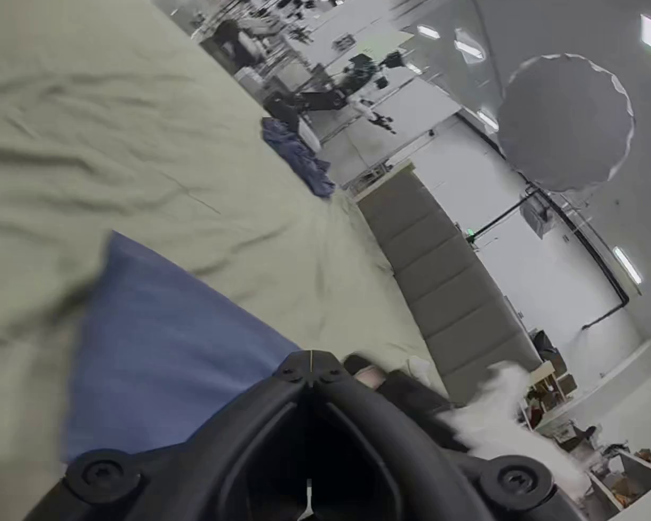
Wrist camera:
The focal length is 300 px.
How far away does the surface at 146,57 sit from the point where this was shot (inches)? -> 15.8
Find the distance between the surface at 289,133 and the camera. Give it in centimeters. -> 88.9
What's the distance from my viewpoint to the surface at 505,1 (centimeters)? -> 381.7
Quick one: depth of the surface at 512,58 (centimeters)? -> 518.8
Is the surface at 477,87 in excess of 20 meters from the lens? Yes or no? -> no
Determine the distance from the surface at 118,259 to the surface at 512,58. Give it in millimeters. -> 8313
